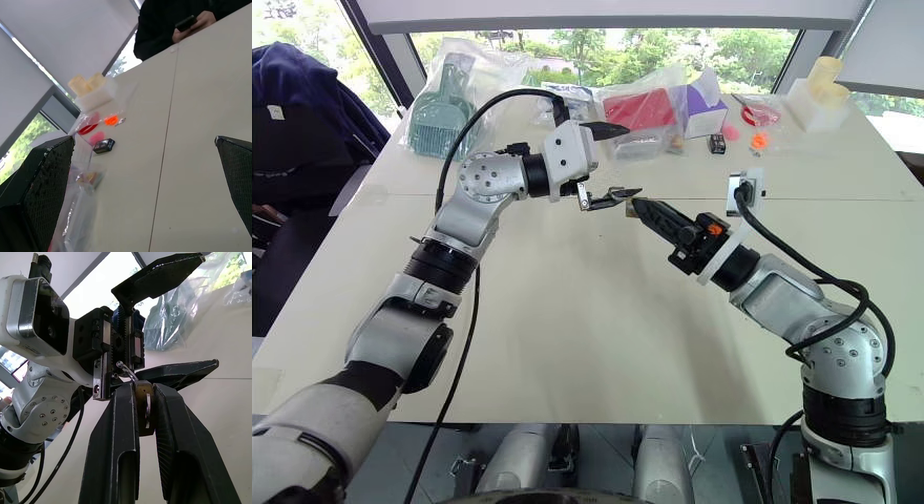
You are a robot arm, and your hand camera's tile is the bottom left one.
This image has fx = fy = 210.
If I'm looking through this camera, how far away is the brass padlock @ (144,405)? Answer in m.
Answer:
Roughly 0.091 metres
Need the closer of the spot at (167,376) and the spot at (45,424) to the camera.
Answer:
The spot at (167,376)
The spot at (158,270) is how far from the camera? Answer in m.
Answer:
Roughly 0.141 metres
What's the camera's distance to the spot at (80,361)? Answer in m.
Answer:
Roughly 0.154 metres
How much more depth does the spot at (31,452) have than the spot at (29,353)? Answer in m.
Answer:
Roughly 0.098 metres
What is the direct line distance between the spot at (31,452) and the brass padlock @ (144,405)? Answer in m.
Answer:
Roughly 0.192 metres
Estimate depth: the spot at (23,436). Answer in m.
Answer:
Roughly 0.211 metres
